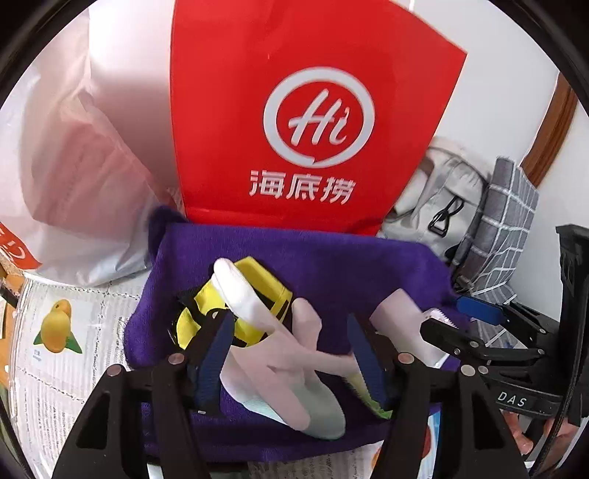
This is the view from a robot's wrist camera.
Operator: What's the depth to point [153, 226] (centimetres)? Answer in a sentence.
Robot: The depth of point [153, 226] is 19.5 centimeters.
Operator: How far from the camera would you say point [234, 419] is (centimetres)? Answer in a sentence.
Robot: Measured from the camera, point [234, 419] is 14.6 centimeters away.
Operator: Please tell me the depth of point [171, 94] as seen from the camera. I need it in centimetres. Answer in a sentence.
Robot: The photo places point [171, 94] at a depth of 11.4 centimeters.
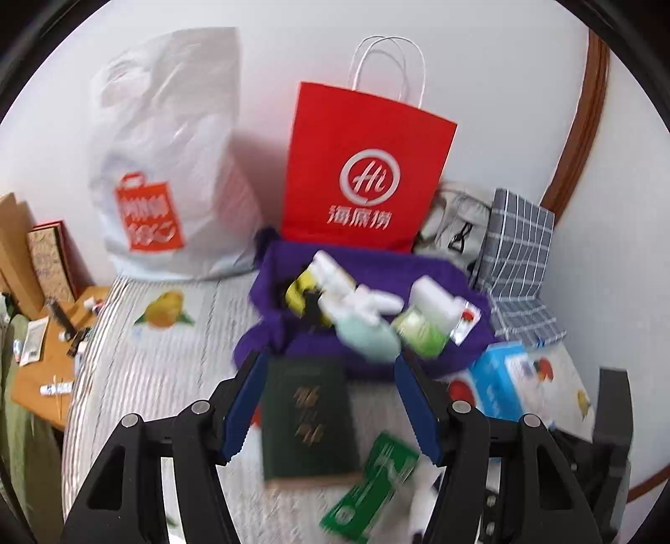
Operator: What's the depth to point [288, 278] (centimetres)? Answer in a sentence.
Robot: The depth of point [288, 278] is 33.6 centimeters.
Operator: How far from the camera would you say point [483, 229] is (centimetres)? Answer in a sentence.
Robot: Measured from the camera, point [483, 229] is 40.8 centimeters away.
Operator: Please tell me the depth of point [358, 229] as seen from the camera. I need it in centimetres. Answer in a sentence.
Robot: The photo places point [358, 229] at a depth of 39.0 centimeters.
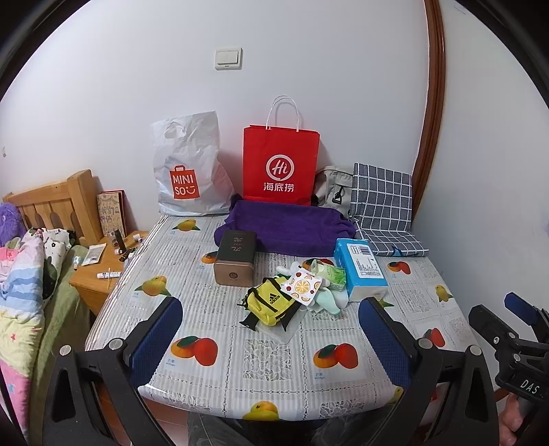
Operator: What's the depth to point [378, 206] (centimetres)? Answer in a sentence.
Robot: The depth of point [378, 206] is 62.8 centimeters.
Operator: How far from the camera would you say point [312, 76] is (centimetres)? Answer in a sentence.
Robot: Measured from the camera, point [312, 76] is 54.9 centimeters away.
Operator: Please tell me the depth of point [427, 126] as seen from the camera. I need it in centimetres. Answer in a sentence.
Robot: The photo places point [427, 126] at a depth of 59.4 centimeters.
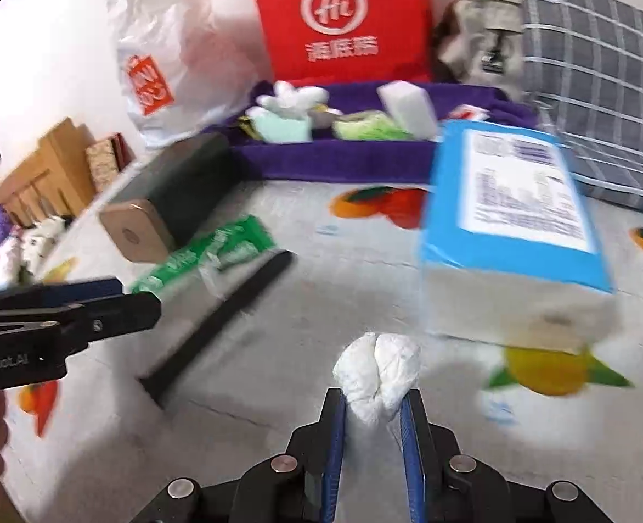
Operator: What's the depth to point [186, 65] (centimetres)? Answer in a sentence.
Robot: The depth of point [186, 65] is 39.3 centimeters.
Operator: How far from the camera would you say point [594, 72] is (centimetres)? Answer in a sentence.
Robot: Measured from the camera, point [594, 72] is 24.3 centimeters away.
Operator: Please tell me the depth of point [391, 61] as seen from the camera. I need it in centimetres. Answer in a sentence.
Robot: The photo places point [391, 61] at a depth of 39.1 centimeters.
